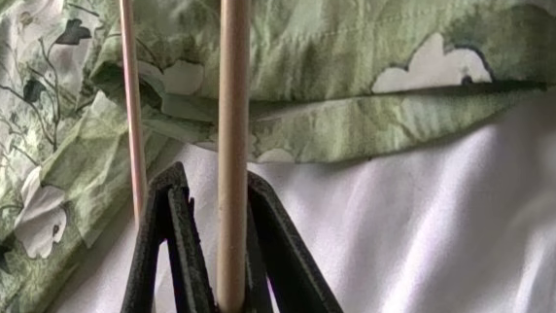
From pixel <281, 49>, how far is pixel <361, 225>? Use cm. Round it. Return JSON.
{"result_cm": 8}
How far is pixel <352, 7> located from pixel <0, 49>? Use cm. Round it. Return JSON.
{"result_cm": 22}
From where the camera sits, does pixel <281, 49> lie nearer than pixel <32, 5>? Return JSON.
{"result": true}
